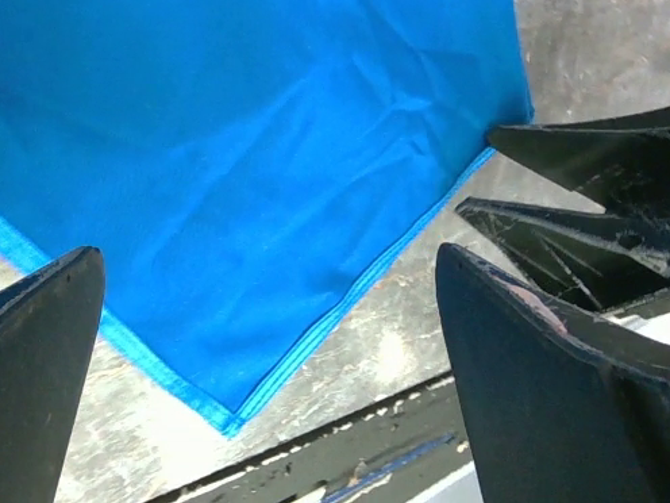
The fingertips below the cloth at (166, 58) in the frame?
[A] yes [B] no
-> A
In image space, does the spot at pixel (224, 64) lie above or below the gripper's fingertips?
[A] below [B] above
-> B
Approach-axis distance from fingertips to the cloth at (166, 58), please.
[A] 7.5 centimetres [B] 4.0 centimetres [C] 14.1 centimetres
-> A
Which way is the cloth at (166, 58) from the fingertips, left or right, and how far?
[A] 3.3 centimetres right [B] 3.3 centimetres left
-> B
